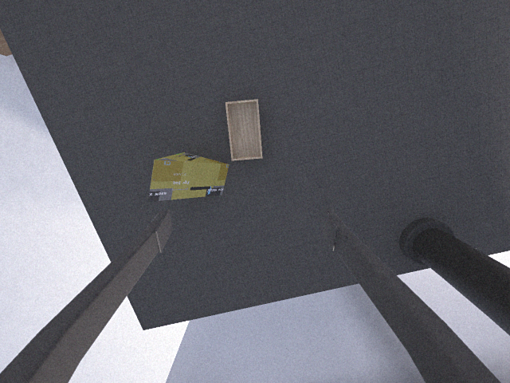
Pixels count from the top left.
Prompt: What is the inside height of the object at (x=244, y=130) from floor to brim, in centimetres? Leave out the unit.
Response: 2.1

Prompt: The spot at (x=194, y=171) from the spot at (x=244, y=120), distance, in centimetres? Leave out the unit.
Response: 12.3

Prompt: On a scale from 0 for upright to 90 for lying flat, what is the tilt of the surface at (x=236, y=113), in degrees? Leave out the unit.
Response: 90

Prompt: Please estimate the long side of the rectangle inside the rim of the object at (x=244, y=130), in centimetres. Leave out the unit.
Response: 8.8

